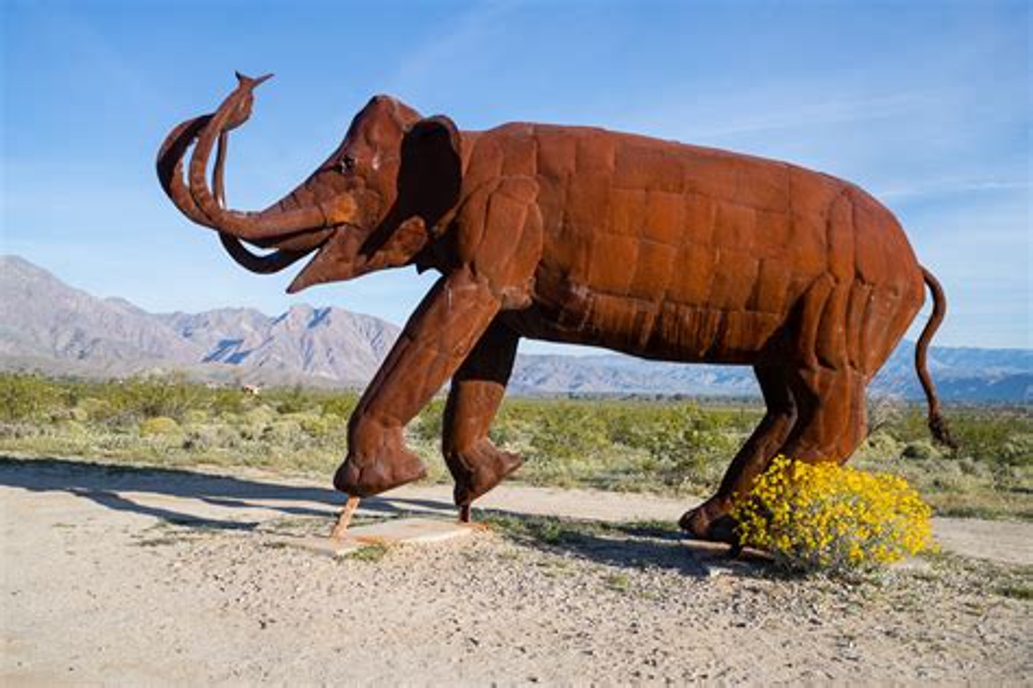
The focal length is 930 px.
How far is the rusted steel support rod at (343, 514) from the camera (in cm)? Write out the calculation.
Edge pixels: (355, 496), (335, 538)
True span ≈ 40.2 cm
Span in the image = √((355 − 335)² + (538 − 496)²) = 47 px
Distance from the camera = focal length × true span ÷ span in the image = 930 × 40.2 ÷ 47 = 795.4 cm
